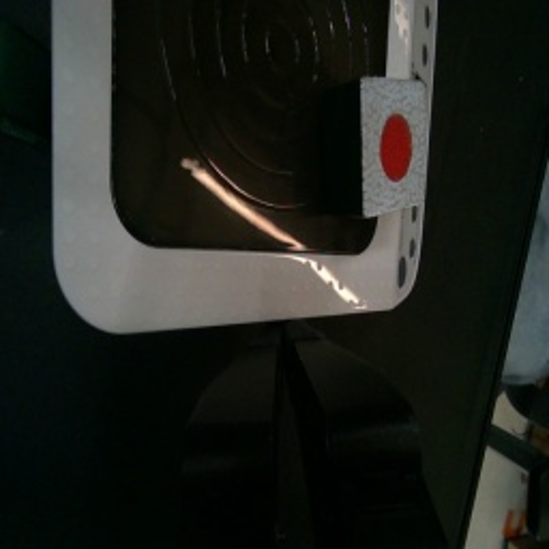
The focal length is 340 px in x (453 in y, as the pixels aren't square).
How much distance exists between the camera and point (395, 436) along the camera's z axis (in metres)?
0.07

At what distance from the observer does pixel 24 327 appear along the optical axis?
129 millimetres

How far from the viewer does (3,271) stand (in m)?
0.12

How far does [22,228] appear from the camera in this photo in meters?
0.13

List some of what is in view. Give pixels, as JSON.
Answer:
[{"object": "stove", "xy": [247, 183]}]

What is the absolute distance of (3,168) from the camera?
0.406 feet

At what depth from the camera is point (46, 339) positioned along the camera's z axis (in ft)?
0.43

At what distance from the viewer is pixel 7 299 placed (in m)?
0.13
